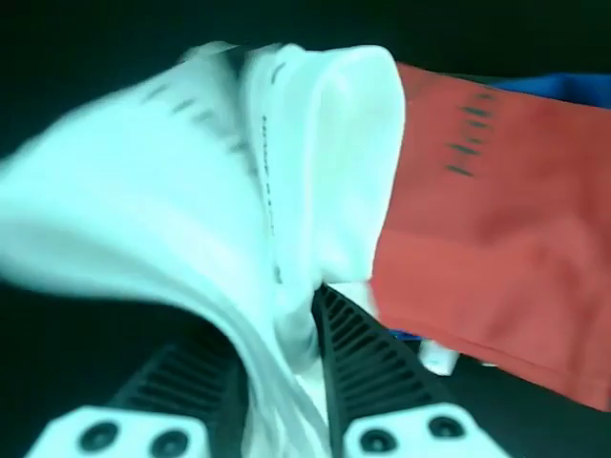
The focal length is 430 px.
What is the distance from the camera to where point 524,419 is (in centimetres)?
28.8

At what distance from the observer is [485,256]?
0.714ft

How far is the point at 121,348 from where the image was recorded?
0.871ft

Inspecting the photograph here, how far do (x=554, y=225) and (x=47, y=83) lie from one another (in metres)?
0.311

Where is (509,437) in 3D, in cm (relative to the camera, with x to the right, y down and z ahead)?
(12.9, 13.8, 28.6)

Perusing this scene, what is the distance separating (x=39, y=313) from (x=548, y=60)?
1.273 feet

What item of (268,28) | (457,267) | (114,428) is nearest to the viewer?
(114,428)

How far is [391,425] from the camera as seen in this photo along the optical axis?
76 mm

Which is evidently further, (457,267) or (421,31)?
(421,31)

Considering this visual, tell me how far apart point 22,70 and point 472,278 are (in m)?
0.300

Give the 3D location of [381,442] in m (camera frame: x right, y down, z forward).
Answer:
(0.012, 0.037, 0.076)

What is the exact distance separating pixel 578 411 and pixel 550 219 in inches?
6.29

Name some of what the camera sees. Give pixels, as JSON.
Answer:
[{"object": "red shirt", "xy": [478, 229]}]

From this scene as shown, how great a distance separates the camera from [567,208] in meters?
0.220

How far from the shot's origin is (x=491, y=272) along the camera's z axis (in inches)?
8.53

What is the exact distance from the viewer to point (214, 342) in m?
0.102

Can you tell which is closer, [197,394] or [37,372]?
[197,394]

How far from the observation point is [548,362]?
205 millimetres
